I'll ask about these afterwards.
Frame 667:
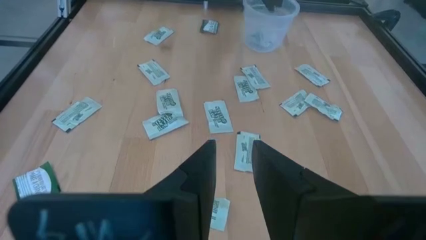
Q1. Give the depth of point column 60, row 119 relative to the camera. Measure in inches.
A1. 12 inches.

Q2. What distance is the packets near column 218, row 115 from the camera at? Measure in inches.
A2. 13 inches.

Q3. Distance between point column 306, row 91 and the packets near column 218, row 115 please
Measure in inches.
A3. 7 inches.

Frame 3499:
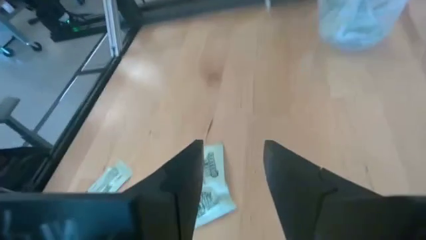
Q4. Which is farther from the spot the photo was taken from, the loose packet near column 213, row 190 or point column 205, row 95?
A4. Point column 205, row 95.

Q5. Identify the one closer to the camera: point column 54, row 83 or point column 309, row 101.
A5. Point column 309, row 101.

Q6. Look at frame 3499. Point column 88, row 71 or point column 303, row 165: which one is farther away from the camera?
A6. Point column 88, row 71.

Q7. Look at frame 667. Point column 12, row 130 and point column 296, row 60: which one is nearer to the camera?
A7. Point column 12, row 130.

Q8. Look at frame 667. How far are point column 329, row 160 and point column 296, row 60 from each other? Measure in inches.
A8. 9 inches.

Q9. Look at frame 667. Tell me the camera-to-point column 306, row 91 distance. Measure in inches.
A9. 15 inches.

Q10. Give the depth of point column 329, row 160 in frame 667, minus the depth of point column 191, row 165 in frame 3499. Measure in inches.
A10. 9 inches.

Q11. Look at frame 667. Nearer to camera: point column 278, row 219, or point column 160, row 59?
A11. Point column 278, row 219.

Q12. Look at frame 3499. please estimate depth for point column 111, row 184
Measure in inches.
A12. 11 inches.

